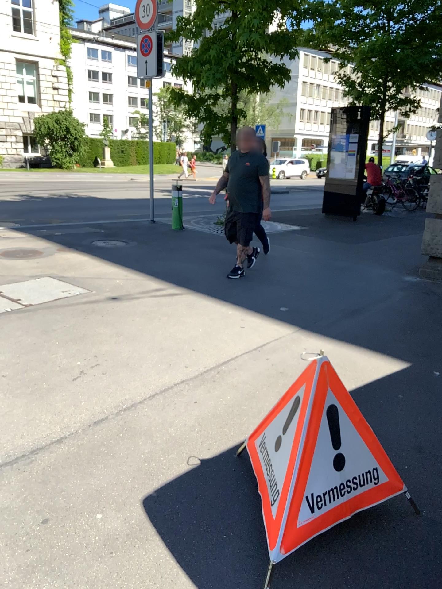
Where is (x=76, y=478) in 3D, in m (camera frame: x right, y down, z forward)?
(-0.63, 0.80, 2.12)

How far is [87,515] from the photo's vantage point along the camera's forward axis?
6.32 ft

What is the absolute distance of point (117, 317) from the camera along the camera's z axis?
13.4 feet

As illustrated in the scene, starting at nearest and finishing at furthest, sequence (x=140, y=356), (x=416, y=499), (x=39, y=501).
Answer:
(x=39, y=501)
(x=416, y=499)
(x=140, y=356)

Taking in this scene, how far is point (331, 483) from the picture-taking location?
1774 millimetres

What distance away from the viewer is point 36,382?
294 cm

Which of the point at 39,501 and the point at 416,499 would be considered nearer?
the point at 39,501

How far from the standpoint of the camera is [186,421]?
8.55 feet

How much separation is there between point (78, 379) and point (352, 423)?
1762 mm

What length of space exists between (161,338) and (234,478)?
5.53 ft

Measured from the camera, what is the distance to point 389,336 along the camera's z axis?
4047 millimetres

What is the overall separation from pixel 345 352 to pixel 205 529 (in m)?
2.08

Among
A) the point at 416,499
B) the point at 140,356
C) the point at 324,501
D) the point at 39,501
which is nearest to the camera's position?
the point at 324,501

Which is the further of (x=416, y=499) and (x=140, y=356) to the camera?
(x=140, y=356)

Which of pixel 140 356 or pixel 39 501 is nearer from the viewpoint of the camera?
pixel 39 501

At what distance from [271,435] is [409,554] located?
648 mm

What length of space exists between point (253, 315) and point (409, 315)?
149cm

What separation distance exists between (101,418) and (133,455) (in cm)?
37

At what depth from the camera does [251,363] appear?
3359 mm

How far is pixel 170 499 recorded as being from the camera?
2.04m

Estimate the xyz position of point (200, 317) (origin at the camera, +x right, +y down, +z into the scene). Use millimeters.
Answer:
(-184, 210, 4191)

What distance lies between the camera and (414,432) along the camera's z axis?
2635 mm

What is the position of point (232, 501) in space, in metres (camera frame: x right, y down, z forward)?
(0.04, 0.86, 2.03)
